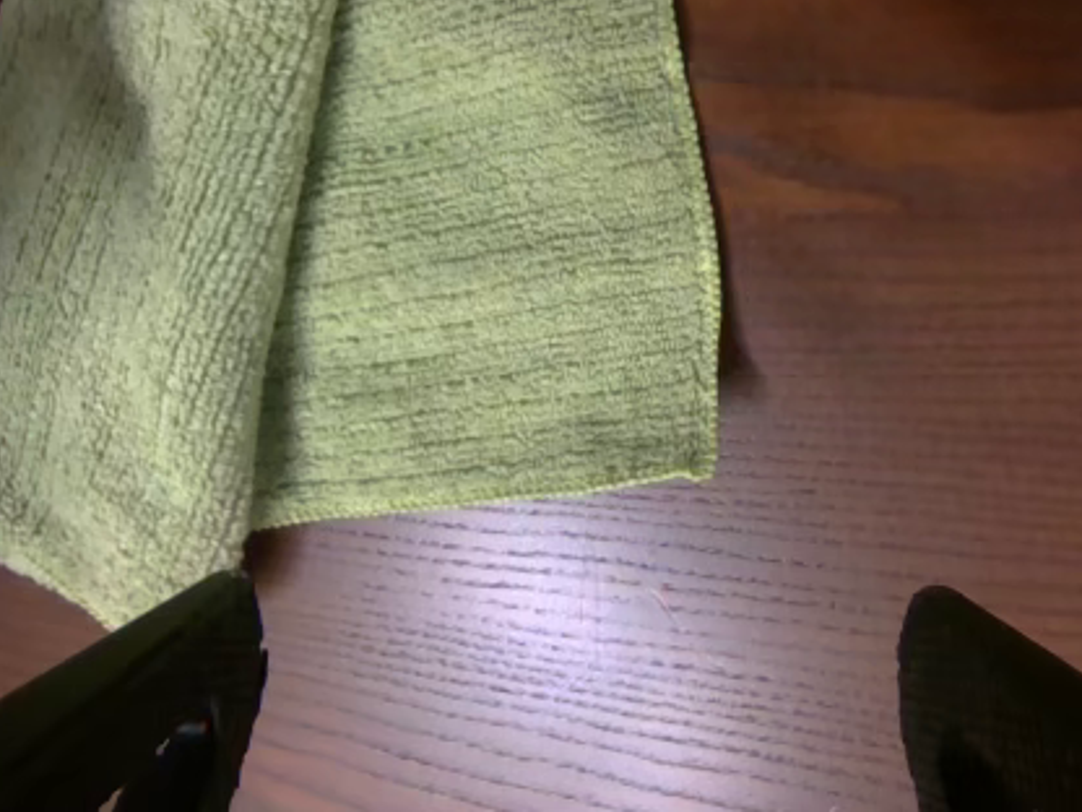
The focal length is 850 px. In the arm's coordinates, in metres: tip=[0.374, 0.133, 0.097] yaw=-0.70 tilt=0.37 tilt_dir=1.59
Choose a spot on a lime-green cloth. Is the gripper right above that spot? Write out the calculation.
Lime-green cloth: pixel (292, 277)
Where the gripper would land: (690, 432)
Gap right in the picture: about -0.103 m
Gap up in the picture: about 0.032 m
Picture right, in the arm's axes = (cos(yaw), sin(yaw)) = (cos(-0.70), sin(-0.70)) = (0.765, -0.644)
Picture up, in the arm's axes = (-sin(yaw), cos(yaw)) = (0.644, 0.765)
Move = gap right * picture right + gap up * picture up = -0.103 * (0.765, -0.644) + 0.032 * (0.644, 0.765) = (-0.058, 0.091) m
Target = tip + move = (0.374, 0.133) + (-0.058, 0.091) = (0.316, 0.224) m
Length of the move = sqrt((-0.058)^2 + 0.091^2) = 0.108 m
Lined up (within 0.02 m)? 0.108 >= 0.02, so no
